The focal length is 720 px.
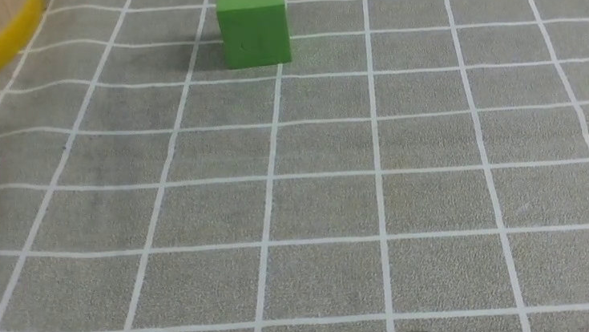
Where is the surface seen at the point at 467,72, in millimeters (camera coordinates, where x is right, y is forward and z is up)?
(84, 352, 46)

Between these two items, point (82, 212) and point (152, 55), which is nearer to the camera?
point (82, 212)

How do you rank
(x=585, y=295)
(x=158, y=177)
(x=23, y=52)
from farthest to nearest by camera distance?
(x=23, y=52) > (x=158, y=177) > (x=585, y=295)

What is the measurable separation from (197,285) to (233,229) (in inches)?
1.17

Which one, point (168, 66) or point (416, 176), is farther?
point (168, 66)

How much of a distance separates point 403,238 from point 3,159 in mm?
184

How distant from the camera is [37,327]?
0.262 metres

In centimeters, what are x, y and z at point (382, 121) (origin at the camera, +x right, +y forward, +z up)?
(4.0, 33.1, 2.0)

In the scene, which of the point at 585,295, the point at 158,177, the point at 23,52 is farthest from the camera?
the point at 23,52

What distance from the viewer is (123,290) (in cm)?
27.1

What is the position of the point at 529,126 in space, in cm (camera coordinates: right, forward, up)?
(10.4, 31.8, 1.8)

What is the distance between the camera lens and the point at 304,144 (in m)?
0.323

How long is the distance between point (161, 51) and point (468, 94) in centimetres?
16.2

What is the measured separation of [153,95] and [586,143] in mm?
203

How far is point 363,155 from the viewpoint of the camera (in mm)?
314

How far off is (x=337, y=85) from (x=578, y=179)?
0.402 feet

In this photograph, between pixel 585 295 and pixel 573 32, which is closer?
pixel 585 295

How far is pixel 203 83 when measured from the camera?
0.366 meters

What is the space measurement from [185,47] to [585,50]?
0.671 feet

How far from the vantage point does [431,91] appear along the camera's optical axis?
343mm

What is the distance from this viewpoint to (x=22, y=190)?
318 mm

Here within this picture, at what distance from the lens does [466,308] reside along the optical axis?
0.249 meters

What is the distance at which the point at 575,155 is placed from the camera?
0.990 ft
